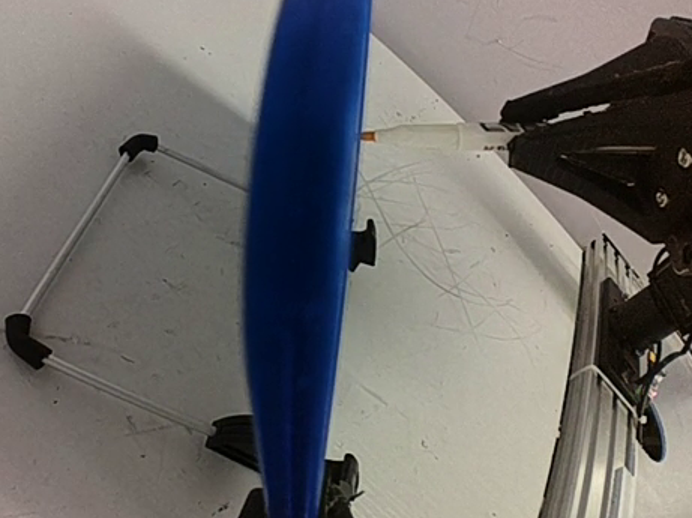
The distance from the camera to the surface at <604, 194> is 17 cm.
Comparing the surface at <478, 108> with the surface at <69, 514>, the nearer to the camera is the surface at <69, 514>.
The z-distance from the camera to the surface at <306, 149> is 5 cm.
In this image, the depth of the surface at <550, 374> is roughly 44 cm.
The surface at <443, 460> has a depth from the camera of 30 cm.
